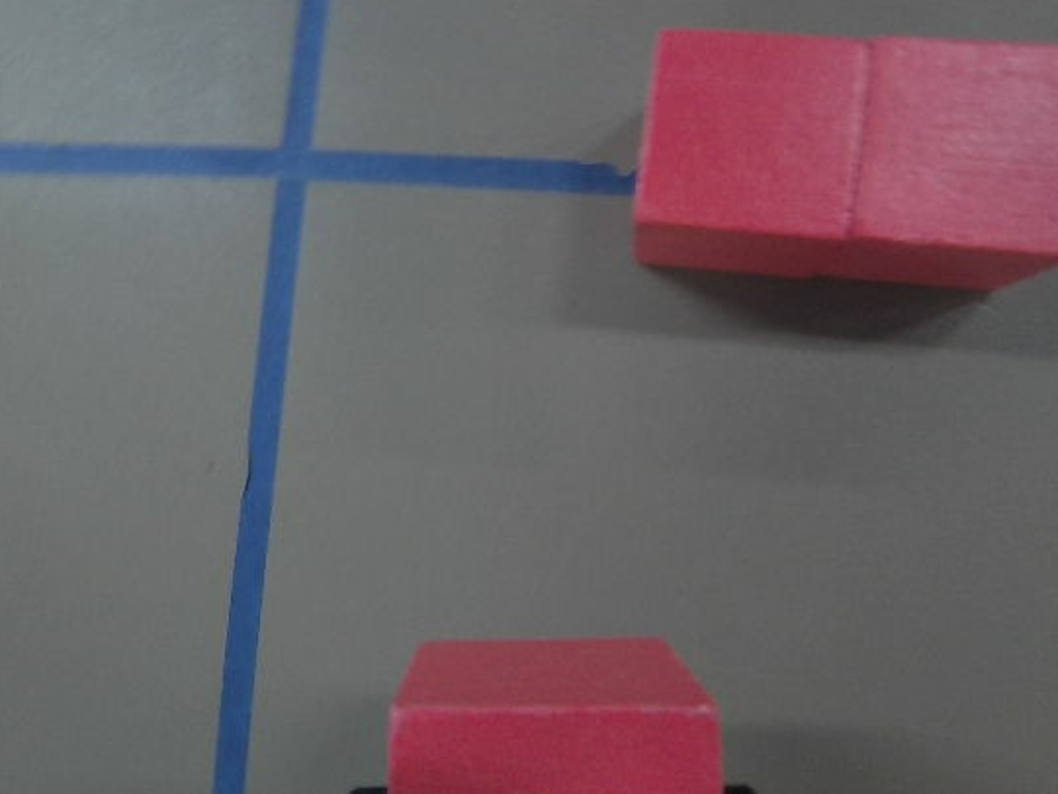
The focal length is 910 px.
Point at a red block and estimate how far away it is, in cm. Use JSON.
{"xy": [497, 720], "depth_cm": 13.9}
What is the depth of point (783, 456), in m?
0.257
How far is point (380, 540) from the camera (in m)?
0.271
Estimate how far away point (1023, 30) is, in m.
0.259
